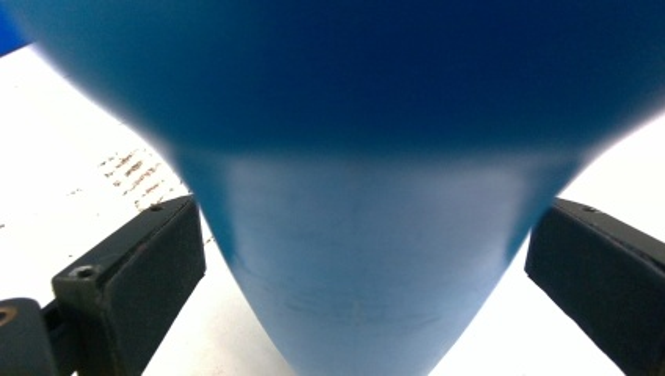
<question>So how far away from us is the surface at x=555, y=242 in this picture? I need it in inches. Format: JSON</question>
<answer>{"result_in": 3}</answer>
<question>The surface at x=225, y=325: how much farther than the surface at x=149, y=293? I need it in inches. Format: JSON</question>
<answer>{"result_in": 3}</answer>
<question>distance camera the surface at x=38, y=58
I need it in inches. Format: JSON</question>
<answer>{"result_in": 12}</answer>
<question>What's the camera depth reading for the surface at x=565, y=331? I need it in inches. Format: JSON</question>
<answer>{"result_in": 6}</answer>
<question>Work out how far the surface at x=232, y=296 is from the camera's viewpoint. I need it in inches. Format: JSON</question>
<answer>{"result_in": 6}</answer>
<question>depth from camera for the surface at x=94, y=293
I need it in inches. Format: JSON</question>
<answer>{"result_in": 2}</answer>
